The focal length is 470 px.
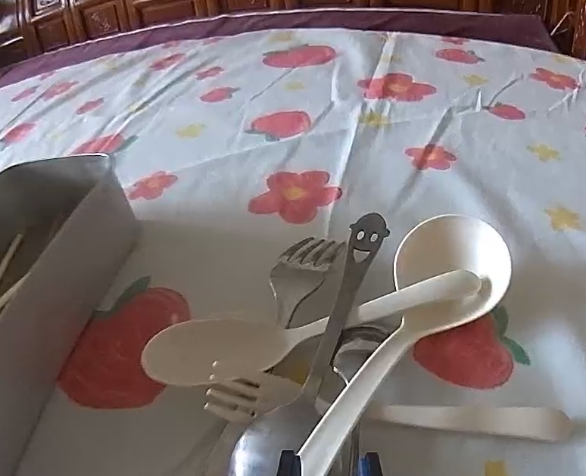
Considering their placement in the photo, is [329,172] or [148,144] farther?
[148,144]

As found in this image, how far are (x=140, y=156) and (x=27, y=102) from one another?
0.365 m

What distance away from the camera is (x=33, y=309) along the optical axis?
19.8cm

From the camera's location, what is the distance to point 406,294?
0.204 m

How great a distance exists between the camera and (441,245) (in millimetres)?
221

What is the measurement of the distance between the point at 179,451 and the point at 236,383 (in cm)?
3.9

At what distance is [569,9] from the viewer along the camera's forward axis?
80.1 centimetres

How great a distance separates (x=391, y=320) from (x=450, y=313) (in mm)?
27

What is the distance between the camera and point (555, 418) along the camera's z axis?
0.160 meters

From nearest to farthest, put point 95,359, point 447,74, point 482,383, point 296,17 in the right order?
point 482,383
point 95,359
point 447,74
point 296,17

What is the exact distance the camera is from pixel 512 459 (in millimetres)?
153

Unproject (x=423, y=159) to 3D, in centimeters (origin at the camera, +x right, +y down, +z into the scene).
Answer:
(8.8, -5.7, 31.1)

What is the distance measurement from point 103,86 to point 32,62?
3.506 feet

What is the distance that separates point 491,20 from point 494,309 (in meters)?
0.951

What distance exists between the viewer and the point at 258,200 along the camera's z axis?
29.6 centimetres

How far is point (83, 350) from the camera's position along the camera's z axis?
225mm

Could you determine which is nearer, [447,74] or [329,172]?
[329,172]

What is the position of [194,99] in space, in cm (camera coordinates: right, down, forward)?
(-9.5, -13.9, 43.9)

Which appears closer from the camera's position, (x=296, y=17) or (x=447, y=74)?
(x=447, y=74)

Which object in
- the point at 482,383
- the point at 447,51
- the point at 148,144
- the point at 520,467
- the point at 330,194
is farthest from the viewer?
the point at 447,51

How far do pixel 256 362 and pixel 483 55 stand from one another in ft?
1.458

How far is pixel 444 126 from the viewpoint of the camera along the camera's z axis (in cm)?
34.4

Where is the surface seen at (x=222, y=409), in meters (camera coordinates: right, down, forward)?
(-0.029, 0.069, 0.179)
